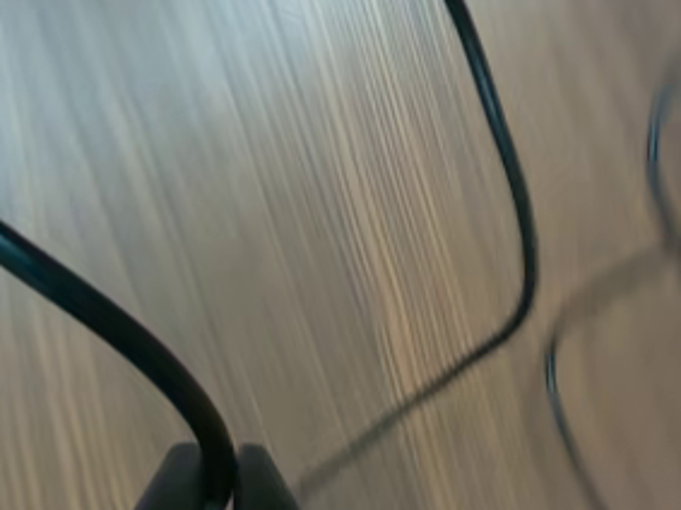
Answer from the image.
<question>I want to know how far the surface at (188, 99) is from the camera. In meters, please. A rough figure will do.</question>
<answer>0.32 meters</answer>
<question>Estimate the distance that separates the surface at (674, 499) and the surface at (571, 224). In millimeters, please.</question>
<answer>113 millimeters</answer>
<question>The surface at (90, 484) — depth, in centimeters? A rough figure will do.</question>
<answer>33 centimeters</answer>
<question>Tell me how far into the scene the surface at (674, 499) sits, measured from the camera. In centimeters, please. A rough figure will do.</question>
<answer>33 centimeters</answer>
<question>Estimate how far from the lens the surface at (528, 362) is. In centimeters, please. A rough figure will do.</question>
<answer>33 centimeters</answer>
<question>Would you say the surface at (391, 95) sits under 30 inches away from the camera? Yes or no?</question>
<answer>yes</answer>
